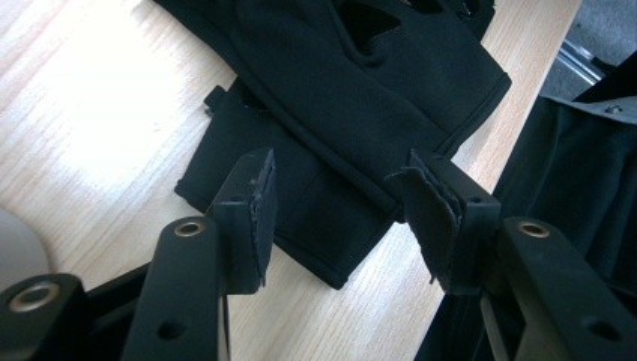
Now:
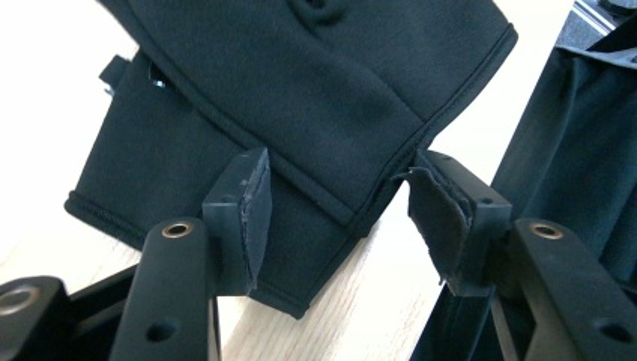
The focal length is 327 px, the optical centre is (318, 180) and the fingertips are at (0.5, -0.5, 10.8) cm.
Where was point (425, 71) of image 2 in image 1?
[446, 99]
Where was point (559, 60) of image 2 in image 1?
[547, 108]
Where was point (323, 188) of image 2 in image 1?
[372, 181]
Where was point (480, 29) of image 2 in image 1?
[484, 74]
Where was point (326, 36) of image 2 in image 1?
[372, 74]
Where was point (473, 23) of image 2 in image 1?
[479, 69]
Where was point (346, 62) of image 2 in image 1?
[387, 91]
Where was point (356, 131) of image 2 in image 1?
[396, 138]
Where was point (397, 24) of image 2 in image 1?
[424, 67]
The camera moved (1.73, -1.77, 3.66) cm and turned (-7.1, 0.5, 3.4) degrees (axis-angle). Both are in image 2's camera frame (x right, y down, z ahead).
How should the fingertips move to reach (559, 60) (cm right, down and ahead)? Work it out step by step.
In image 1: (547, 108)
Lens distortion: small
Without the rotation = (547, 108) rotated by (7.1, -0.5, -3.4) degrees = (545, 51)
Disparity in x = 545 - 559 = -14 px
Pixels from centre = 545 - 318 = 227 px
Depth = (focal length · move right - pixels from centre · move ahead) / disparity = (327 · 1.73 - 227 · 3.66) / (-14) = (565.71 - 830.82) / (-14) = -265.11 / (-14) = 18.9 cm
Right of the camera ≈ 14.1 cm
Down from the camera ≈ -7.0 cm
Offset = (right, down, depth) - fingertips = (14.1, -7.0, 18.9) - (0.5, -0.5, 10.8) = (13.6, -6.5, 8.1) cm
Between the fingers? no
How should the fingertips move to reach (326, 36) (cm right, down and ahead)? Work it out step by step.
In image 1: (372, 74)
Lens distortion: small
Without the rotation = (372, 74) rotated by (7.1, -0.5, -3.4) degrees = (364, 24)
Disparity in x = 364 - 326 = 38 px
Pixels from centre = 364 - 318 = 46 px
Depth = (focal length · move right - pixels from centre · move ahead) / disparity = (327 · 1.73 - 46 · 3.66) / 38 = (565.71 - 168.36) / 38 = 397.35 / 38 = 10.5 cm
Right of the camera = (x - centre x) · depth / focal length = (326 - 318) · 10.5 / 327 = 0.3 cm
Down from the camera = (y - centre y) · depth / focal length = (36 - 180) · 10.5 / 327 = -4.6 cm
Offset = (right, down, depth) - fingertips = (0.3, -4.6, 10.5) - (0.5, -0.5, 10.8) = (-0.2, -4.1, -0.3) cm
Between the fingers? no
